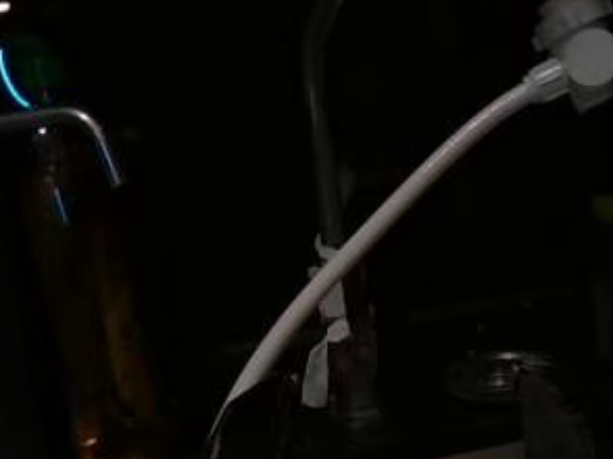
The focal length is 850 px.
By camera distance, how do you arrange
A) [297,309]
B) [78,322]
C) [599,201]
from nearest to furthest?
[297,309] < [78,322] < [599,201]

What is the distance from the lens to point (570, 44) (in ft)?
1.382

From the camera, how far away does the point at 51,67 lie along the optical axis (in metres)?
0.506

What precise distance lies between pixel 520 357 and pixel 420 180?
207 mm

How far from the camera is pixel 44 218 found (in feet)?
1.601

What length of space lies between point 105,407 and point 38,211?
12.4 centimetres

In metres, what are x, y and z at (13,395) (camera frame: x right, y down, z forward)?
(-0.161, 0.092, 0.468)

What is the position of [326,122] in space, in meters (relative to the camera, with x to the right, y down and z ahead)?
(0.013, -0.065, 0.513)

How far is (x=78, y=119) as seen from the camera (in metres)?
0.383

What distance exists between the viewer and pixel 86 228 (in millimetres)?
494

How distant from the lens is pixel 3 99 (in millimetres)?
550

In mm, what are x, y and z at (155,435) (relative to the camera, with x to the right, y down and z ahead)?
(-95, 129, 530)

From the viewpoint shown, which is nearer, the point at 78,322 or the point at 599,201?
the point at 78,322

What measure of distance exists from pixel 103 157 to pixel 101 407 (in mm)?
194

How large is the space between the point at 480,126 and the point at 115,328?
243mm

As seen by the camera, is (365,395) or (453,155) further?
(365,395)

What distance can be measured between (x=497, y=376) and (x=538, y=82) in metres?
0.228

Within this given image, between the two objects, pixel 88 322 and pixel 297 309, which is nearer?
pixel 297 309

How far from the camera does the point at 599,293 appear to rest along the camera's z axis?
581 millimetres

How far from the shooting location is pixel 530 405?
9.8 centimetres

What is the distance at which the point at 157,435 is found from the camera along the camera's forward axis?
0.532 m

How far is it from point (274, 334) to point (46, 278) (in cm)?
15.5

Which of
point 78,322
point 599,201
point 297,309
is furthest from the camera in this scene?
point 599,201
